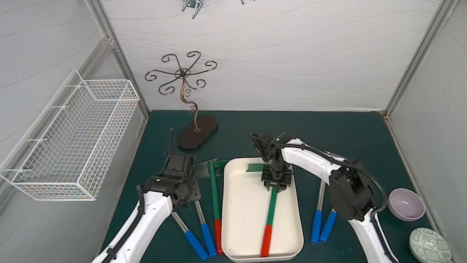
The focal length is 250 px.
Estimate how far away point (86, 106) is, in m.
0.79
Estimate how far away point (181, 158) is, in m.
0.66
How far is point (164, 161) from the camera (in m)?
0.66
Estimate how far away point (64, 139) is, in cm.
70.2
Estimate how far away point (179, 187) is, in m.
0.59
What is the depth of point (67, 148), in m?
0.70
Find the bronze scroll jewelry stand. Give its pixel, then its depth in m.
(194, 132), 1.141 m
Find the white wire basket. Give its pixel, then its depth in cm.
(68, 152), 69.9 cm
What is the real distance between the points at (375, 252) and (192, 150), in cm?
78.8
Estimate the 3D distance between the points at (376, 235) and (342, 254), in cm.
25.7
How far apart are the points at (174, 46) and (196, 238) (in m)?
0.72
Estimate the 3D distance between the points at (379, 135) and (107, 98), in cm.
110.9
